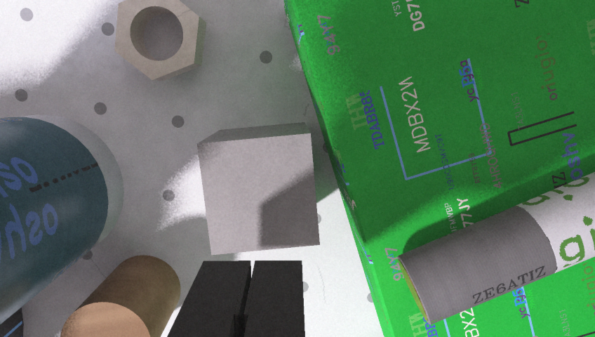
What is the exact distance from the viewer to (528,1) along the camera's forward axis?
11.0 cm

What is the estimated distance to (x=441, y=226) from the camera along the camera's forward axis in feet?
0.39

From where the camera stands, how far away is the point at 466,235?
0.357ft

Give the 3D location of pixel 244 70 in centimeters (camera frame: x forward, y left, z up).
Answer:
(15.9, 1.9, 3.5)

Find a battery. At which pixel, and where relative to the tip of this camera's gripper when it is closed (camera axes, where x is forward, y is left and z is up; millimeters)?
[503,251], offset (-5, -59, 9)

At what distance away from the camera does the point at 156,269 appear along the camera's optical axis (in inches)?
6.39

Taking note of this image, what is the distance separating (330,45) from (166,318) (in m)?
0.11

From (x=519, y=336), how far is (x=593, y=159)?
0.175 feet

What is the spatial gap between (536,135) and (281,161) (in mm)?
67

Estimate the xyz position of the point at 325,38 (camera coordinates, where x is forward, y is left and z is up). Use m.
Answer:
(0.111, -0.007, 0.032)

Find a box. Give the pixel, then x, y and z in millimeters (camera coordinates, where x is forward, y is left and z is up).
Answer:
(453, 137), at (116, -41, 8)

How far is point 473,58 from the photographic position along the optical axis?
113 millimetres

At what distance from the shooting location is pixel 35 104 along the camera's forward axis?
15.9 centimetres

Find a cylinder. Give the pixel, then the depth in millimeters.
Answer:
[128, 302], 136 millimeters

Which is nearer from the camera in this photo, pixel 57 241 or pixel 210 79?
pixel 57 241

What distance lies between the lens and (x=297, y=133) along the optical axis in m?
0.12

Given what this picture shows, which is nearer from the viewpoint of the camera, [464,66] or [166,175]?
[464,66]

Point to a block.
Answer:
(259, 188)

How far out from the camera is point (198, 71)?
0.16m

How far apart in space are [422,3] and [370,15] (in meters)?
0.01

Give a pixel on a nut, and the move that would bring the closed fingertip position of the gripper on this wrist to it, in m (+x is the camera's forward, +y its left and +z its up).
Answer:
[134, 37], offset (0.038, 0.043, 0.071)

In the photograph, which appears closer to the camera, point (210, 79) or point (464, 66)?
point (464, 66)
